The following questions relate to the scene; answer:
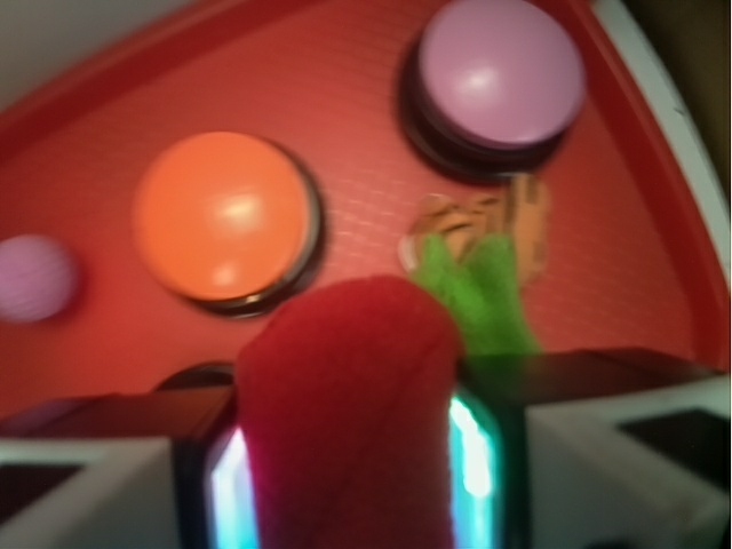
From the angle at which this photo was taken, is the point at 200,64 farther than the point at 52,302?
Yes

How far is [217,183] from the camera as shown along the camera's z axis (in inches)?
6.03

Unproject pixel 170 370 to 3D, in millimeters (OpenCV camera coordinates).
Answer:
(-89, 45, 187)

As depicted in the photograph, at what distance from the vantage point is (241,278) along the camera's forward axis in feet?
0.503

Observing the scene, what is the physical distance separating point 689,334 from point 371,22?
236 mm

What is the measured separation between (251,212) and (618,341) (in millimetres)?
188

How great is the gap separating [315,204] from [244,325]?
69 millimetres

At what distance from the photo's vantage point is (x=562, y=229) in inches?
7.35

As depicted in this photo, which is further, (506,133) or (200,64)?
(200,64)

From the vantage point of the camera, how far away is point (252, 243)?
153mm

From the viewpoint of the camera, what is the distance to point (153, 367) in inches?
7.36

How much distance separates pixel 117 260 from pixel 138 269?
0.043ft

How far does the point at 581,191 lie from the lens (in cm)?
18.7

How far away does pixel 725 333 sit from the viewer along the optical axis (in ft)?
0.562

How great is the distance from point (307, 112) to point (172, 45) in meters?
0.081

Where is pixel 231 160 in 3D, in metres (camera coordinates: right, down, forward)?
(-0.048, -0.049, 0.155)

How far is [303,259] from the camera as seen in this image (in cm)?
16.6

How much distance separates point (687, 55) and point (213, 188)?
269mm

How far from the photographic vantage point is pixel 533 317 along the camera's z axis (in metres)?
0.185

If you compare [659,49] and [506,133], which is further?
[659,49]

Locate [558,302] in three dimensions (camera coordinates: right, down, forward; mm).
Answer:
(105, 11, 185)
